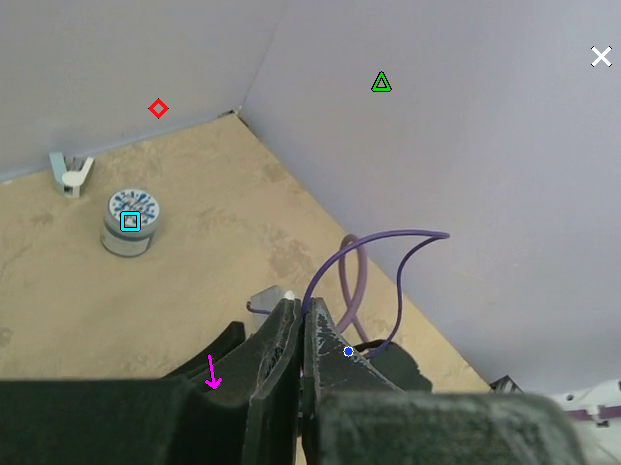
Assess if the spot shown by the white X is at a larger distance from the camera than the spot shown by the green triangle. No
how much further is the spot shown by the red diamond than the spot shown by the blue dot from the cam The distance from the camera to the spot shown by the red diamond exceeds that to the spot shown by the blue dot by 22.7 inches.
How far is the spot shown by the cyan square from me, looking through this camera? The depth of the spot shown by the cyan square is 20.3 inches.
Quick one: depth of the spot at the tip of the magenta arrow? The spot at the tip of the magenta arrow sits 2.8 inches from the camera.
